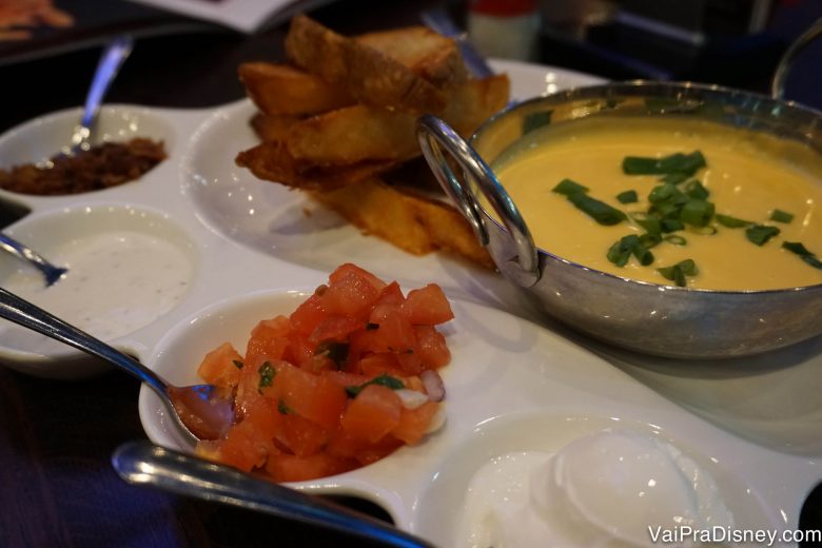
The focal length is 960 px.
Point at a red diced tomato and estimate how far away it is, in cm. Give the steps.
Pixel: (321, 375)
Edge pixels: (210, 457), (446, 299)
Apparent size = sqrt((446 - 210)**2 + (457 - 299)**2) = 284 px
Actual size ~ 7.9 cm
Depth = focal length * actual size / apparent size = 960 * 7.9 / 284 = 26.7 cm
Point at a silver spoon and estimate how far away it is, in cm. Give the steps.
Pixel: (100, 89)
Edge pixels: (73, 154), (123, 35)
Apparent size = sqrt((123 - 73)**2 + (154 - 35)**2) = 129 px
Actual size ~ 6.0 cm
Depth = focal length * actual size / apparent size = 960 * 6.0 / 129 = 44.7 cm
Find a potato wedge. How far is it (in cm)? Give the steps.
Pixel: (389, 125)
Edge pixels: (290, 151), (507, 98)
Apparent size = sqrt((507 - 290)**2 + (151 - 98)**2) = 223 px
Actual size ~ 7.8 cm
Depth = focal length * actual size / apparent size = 960 * 7.8 / 223 = 33.6 cm
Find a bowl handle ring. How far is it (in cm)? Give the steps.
Pixel: (467, 200)
Edge pixels: (421, 116), (536, 280)
Apparent size = sqrt((536 - 421)**2 + (280 - 116)**2) = 200 px
Actual size ~ 5.8 cm
Depth = focal length * actual size / apparent size = 960 * 5.8 / 200 = 27.8 cm
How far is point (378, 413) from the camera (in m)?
0.250
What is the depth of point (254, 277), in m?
0.316
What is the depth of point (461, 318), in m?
0.295
